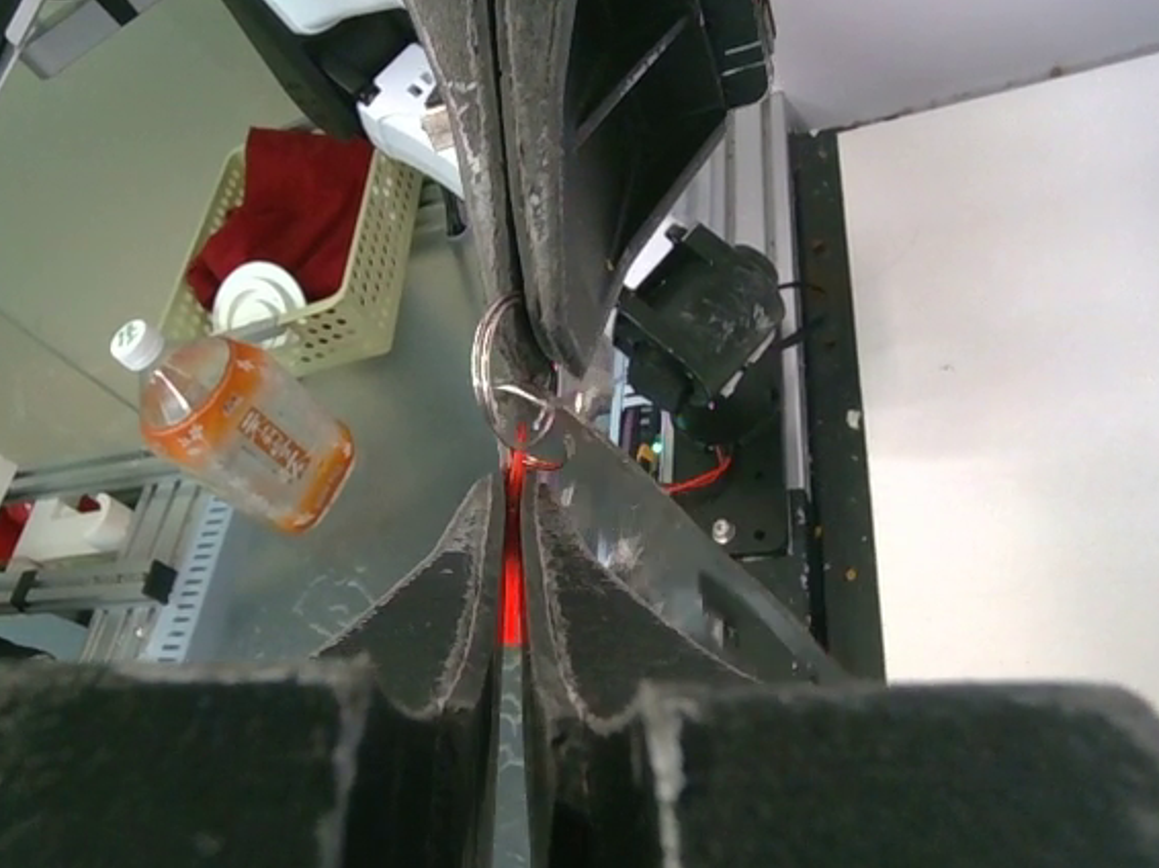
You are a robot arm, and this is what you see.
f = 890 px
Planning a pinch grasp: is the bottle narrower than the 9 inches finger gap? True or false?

true

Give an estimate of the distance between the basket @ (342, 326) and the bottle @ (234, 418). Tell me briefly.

The real-world distance between the basket @ (342, 326) and the bottle @ (234, 418) is approximately 6.3 inches.

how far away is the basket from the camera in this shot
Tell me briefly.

The camera sees the basket at a depth of 28.7 inches.

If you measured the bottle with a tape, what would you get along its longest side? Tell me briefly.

From one end to the other, the bottle is roughly 7.7 inches.

